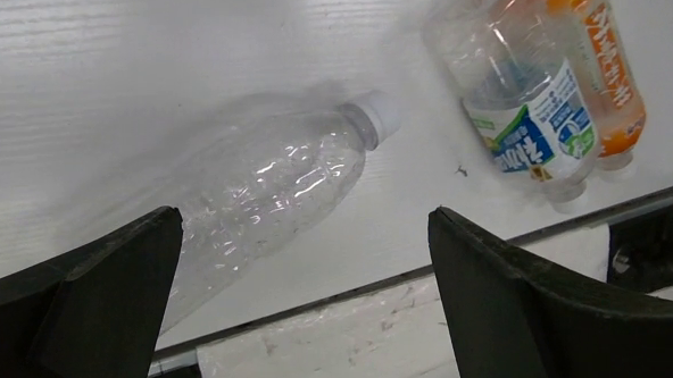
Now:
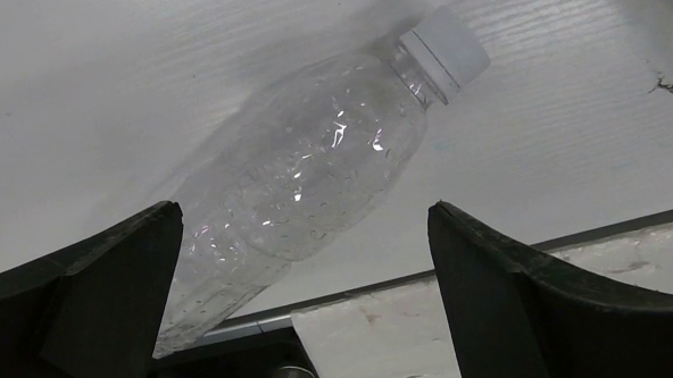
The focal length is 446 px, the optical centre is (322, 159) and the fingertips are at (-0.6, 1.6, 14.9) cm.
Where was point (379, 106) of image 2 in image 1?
[342, 140]
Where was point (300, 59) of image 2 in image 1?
[270, 106]
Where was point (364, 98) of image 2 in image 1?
[335, 132]
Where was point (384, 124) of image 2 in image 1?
[346, 152]
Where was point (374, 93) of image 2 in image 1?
[339, 131]
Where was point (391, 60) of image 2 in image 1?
[345, 115]
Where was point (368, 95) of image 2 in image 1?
[338, 131]
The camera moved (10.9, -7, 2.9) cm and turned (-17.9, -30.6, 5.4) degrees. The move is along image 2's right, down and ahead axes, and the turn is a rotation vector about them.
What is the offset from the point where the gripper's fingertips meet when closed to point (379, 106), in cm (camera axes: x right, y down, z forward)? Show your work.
In image 1: (342, 140)
Lens distortion: small
Corrected for the turn = (342, 140) rotated by (17.9, 30.6, -5.4) degrees = (617, -45)
Disparity in x = 617 - 379 = 238 px
Pixels from centre = 617 - 322 = 295 px
Depth = (focal length * move right - pixels from centre * move ahead) / disparity = (446 * 10.9 - 295 * 2.9) / 238 = (4861.4 - 855.5) / 238 = 4005.9 / 238 = 16.8 cm
Right of the camera = (x - centre x) * depth / focal length = (379 - 322) * 16.8 / 446 = 2.1 cm
Down from the camera = (y - centre y) * depth / focal length = (106 - 159) * 16.8 / 446 = -2.0 cm
From the fingertips = (right, down, depth) - fingertips = (2.1, -2.0, 16.8) - (-0.6, 1.6, 14.9) = (2.7, -3.6, 1.9) cm
Would the fingertips close on that exact spot? no
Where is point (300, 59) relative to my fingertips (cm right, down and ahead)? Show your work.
In image 1: (270, 106)
Lens distortion: small
Corrected for the turn = (270, 106) rotated by (17.9, 30.6, -5.4) degrees = (515, -68)
Disparity in x = 515 - 300 = 215 px
Pixels from centre = 515 - 322 = 193 px
Depth = (focal length * move right - pixels from centre * move ahead) / disparity = (446 * 10.9 - 193 * 2.9) / 215 = (4861.4 - 559.7) / 215 = 4301.7 / 215 = 20.0 cm
Right of the camera = (x - centre x) * depth / focal length = (300 - 322) * 20.0 / 446 = -1.0 cm
Down from the camera = (y - centre y) * depth / focal length = (59 - 159) * 20.0 / 446 = -4.5 cm
From the fingertips = (right, down, depth) - fingertips = (-1.0, -4.5, 20.0) - (-0.6, 1.6, 14.9) = (-0.4, -6.1, 5.1) cm
Would the fingertips close on that exact spot? no
